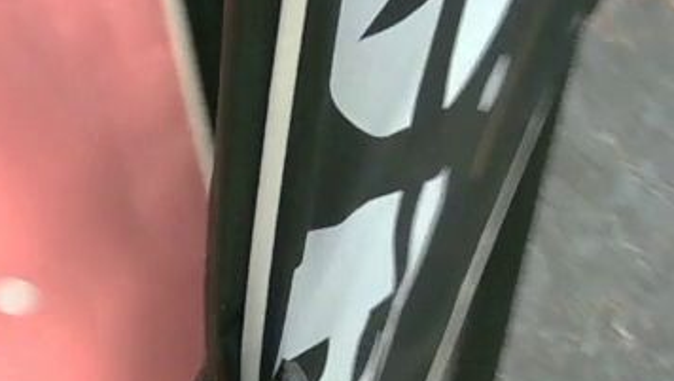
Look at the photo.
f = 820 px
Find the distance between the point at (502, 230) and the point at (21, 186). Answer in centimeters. 20.0
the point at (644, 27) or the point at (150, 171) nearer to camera point at (150, 171)
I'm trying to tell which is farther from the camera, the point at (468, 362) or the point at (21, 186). point at (468, 362)
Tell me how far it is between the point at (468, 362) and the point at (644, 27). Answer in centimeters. 15.1
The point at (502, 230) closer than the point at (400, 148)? No.
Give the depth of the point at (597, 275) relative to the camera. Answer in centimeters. 37.4
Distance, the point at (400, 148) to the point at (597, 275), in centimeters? 17.8
